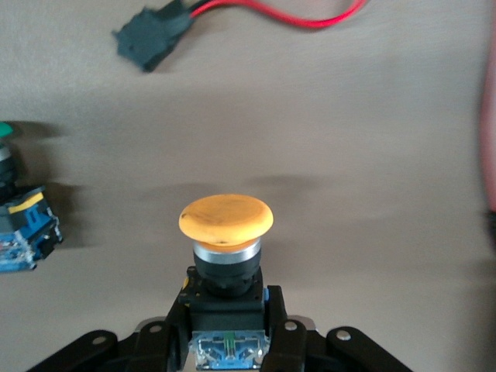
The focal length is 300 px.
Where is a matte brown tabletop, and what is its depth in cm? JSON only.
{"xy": [349, 140], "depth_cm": 16.9}
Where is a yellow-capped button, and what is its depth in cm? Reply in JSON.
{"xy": [225, 218], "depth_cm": 12.4}
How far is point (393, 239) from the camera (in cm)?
19.2
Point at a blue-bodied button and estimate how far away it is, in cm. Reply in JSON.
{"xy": [24, 232], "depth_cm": 16.0}
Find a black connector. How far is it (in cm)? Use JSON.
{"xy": [151, 39], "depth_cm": 14.0}
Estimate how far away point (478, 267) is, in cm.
19.9
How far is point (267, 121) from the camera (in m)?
0.17
